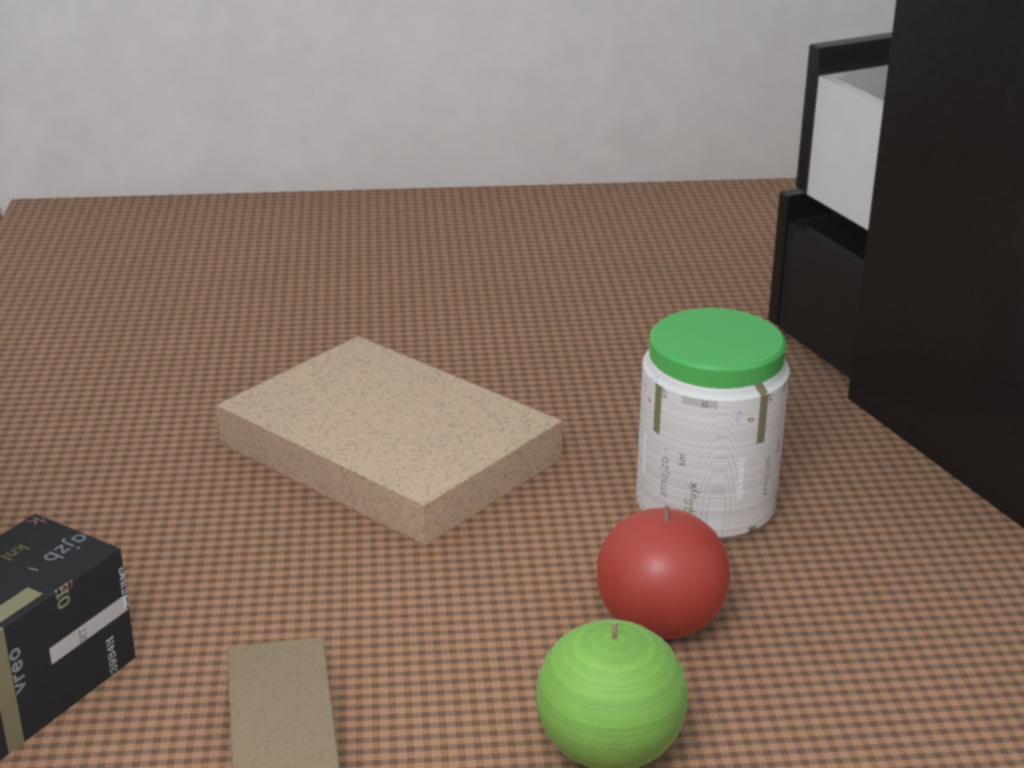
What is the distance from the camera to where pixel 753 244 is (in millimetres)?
1382

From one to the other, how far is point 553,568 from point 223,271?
504 millimetres

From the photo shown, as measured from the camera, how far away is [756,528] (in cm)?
98.1

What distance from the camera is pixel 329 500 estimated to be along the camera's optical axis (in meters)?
1.018

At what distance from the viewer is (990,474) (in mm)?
1011

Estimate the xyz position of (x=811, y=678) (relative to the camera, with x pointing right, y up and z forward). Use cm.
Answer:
(16.4, -16.1, 86.3)

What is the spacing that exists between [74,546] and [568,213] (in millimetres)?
708

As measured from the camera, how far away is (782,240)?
1.192m

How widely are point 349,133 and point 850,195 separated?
21.13 inches

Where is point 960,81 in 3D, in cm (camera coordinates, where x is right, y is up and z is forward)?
(27.3, 18.4, 96.2)

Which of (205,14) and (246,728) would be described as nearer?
(246,728)

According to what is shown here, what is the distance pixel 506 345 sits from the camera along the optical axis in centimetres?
121.0

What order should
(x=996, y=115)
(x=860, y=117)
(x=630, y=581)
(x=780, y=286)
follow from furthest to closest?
(x=780, y=286) > (x=860, y=117) > (x=996, y=115) > (x=630, y=581)

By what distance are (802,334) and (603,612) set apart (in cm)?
36.9

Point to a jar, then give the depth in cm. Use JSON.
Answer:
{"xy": [713, 418], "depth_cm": 93.2}

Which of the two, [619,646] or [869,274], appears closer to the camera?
[619,646]

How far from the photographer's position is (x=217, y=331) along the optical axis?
1.229m

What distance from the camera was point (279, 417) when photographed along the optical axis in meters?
1.050
